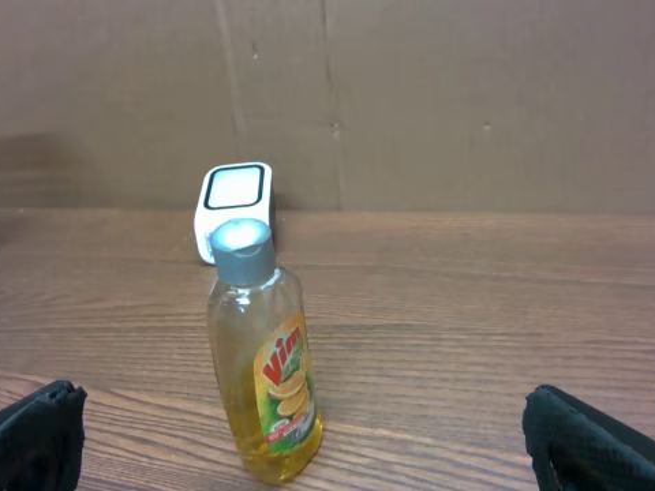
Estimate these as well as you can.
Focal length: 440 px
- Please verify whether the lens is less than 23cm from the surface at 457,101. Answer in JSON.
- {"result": false}
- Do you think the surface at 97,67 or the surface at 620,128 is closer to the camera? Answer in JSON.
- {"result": "surface at 620,128"}
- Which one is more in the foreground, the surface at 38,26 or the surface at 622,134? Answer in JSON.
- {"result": "surface at 622,134"}
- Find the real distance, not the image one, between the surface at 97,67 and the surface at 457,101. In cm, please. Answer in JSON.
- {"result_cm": 51.9}
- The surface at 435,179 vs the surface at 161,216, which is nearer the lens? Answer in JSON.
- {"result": "surface at 435,179"}
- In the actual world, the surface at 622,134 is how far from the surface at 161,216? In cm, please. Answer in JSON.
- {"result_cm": 63.8}
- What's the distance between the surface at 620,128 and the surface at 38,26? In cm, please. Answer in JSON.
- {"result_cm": 79.8}
